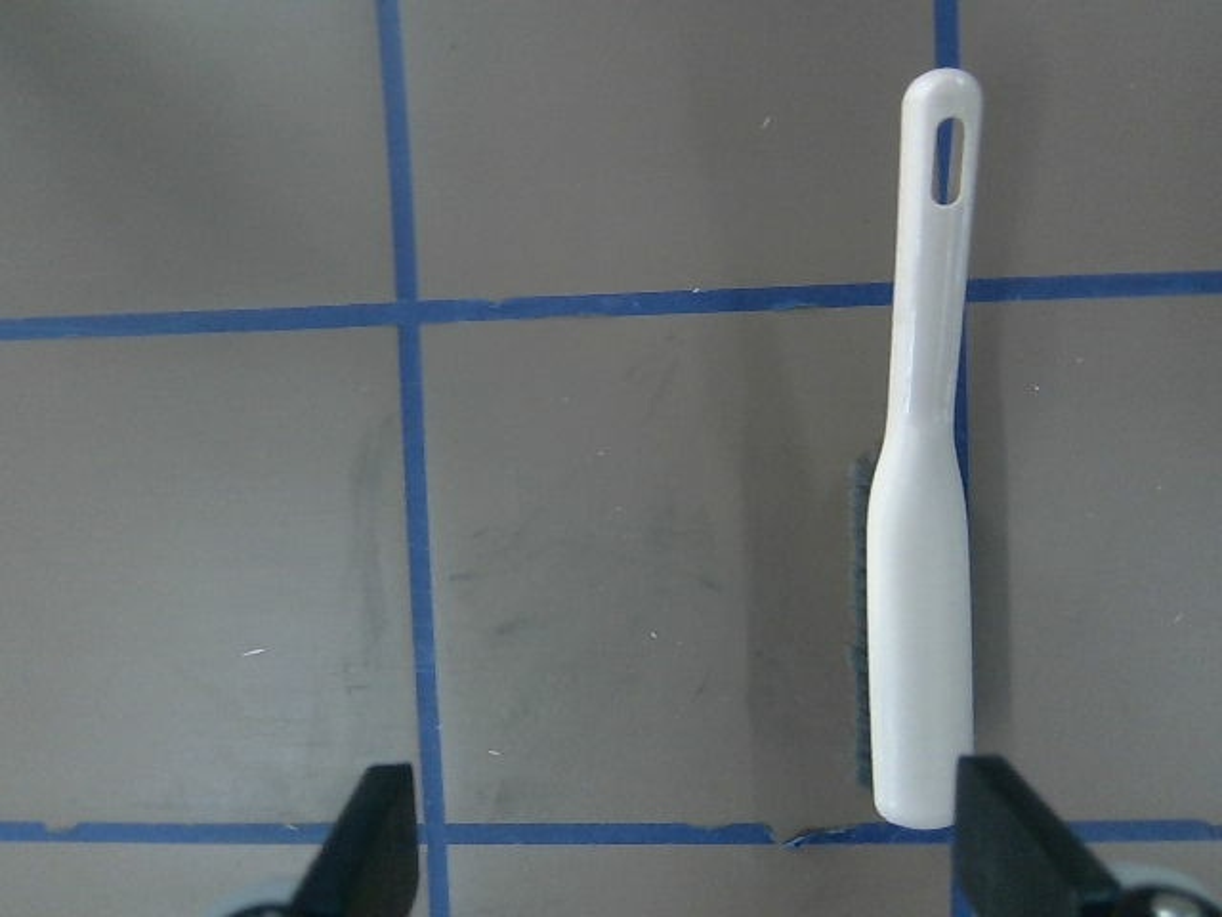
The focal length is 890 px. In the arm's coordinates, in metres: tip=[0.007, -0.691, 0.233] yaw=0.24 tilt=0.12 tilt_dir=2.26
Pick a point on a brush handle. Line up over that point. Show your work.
Brush handle: pixel (919, 597)
Going straight down, the gripper lands at: (675, 591)
Error right in the picture ≈ 0.091 m
Error up in the picture ≈ 0.005 m
Picture right, in the arm's axes = (cos(yaw), sin(yaw)) = (cos(0.24), sin(0.24)) = (0.971, 0.238)
Picture up, in the arm's axes = (-sin(yaw), cos(yaw)) = (-0.238, 0.971)
Move = error right × picture right + error up × picture up = 0.091 × (0.971, 0.238) + 0.005 × (-0.238, 0.971) = (0.087, 0.027) m
Goal = tip + move = (0.007, -0.691) + (0.087, 0.027) = (0.094, -0.664) m
Length of the move = √(0.087² + 0.027²) = 0.091 m
Lined up before the move (within 0.02 m)? 0.091 ≥ 0.02, so no
